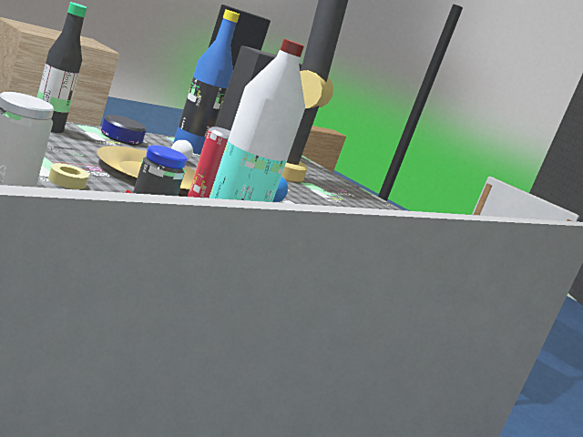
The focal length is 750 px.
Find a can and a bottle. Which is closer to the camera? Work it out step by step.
Can: pixel (123, 129), depth ≈ 145.4 cm
Bottle: pixel (263, 130), depth ≈ 100.7 cm
Comparison: 100.7 < 145.4
Closer: bottle
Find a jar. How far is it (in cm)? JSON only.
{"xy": [23, 137], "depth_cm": 95.7}
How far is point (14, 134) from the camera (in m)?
0.95
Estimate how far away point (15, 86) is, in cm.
285.2
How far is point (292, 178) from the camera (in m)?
1.64
